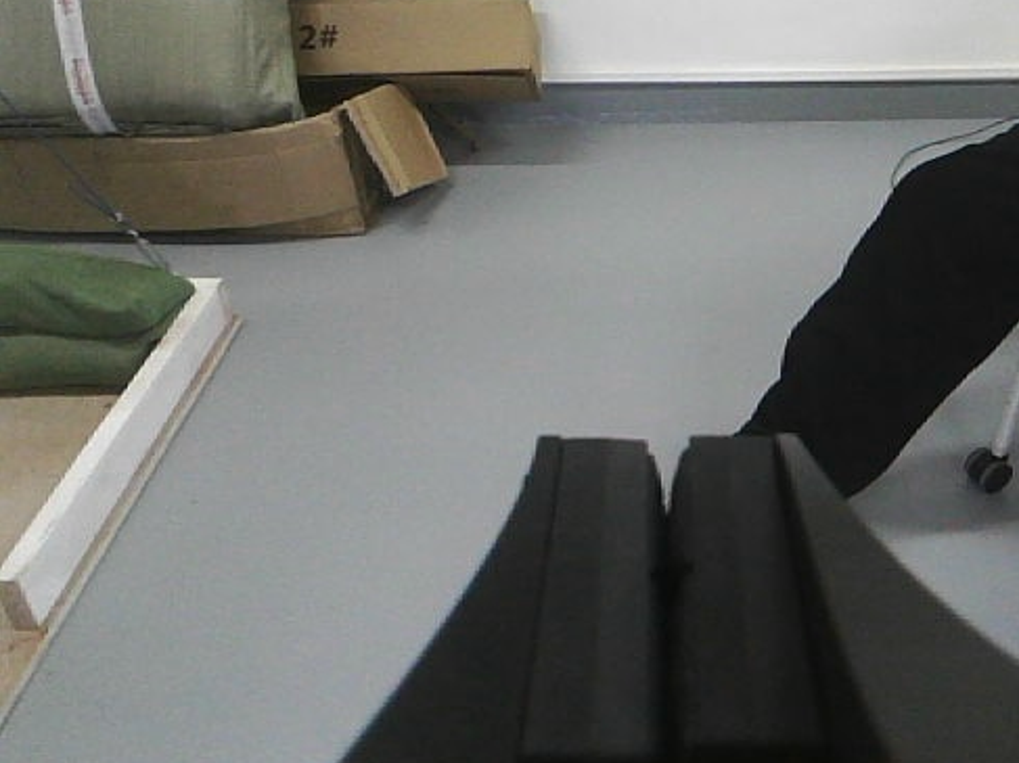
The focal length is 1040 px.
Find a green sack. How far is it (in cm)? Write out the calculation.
Pixel: (84, 318)
Endpoints: (95, 258), (95, 385)
Size in pixels = 385 - 258 = 127 px
True size ≈ 19.0 cm
Distance = focal length * true size / size in pixels = 1040 * 19.0 / 127 = 155.6 cm
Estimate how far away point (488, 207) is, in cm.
212.0
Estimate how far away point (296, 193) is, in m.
1.937
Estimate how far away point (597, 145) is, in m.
2.391
